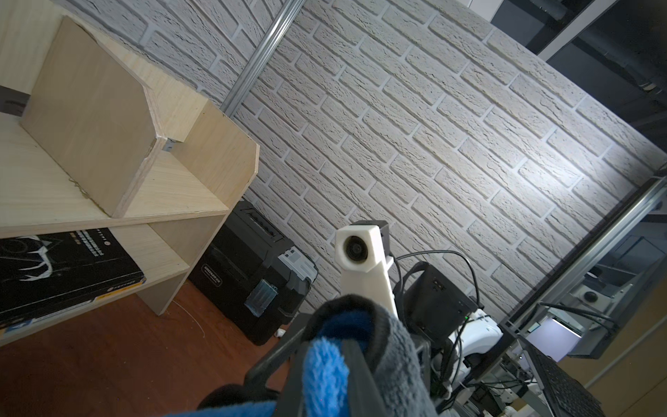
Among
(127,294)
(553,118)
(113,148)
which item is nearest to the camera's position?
(113,148)

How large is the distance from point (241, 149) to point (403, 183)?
46.5 centimetres

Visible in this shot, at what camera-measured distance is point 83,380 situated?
0.310 metres

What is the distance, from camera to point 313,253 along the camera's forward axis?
75.0cm

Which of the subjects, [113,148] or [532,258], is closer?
[113,148]

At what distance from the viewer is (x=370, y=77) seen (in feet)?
2.258

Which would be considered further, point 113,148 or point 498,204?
point 498,204

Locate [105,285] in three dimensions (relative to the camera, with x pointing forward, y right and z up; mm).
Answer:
(270, -265, -83)

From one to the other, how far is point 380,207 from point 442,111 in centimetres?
30.4

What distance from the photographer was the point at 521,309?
0.653 metres

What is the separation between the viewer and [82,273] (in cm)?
25.9

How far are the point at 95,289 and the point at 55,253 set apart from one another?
5.5 cm

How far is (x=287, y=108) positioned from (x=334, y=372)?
776mm

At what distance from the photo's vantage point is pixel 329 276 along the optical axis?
74.5 cm

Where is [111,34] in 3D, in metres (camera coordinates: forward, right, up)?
(0.431, -0.425, 0.311)

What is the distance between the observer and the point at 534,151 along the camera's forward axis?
24.51 inches

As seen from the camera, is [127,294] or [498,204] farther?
[498,204]

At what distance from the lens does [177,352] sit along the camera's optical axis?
1.373ft

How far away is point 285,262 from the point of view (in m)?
0.552

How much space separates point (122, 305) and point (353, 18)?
0.862m

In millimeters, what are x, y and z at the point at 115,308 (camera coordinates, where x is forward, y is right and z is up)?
(398, -372, -160)

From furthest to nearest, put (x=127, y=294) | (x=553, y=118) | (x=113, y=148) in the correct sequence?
1. (x=553, y=118)
2. (x=127, y=294)
3. (x=113, y=148)

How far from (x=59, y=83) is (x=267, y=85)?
23.42 inches
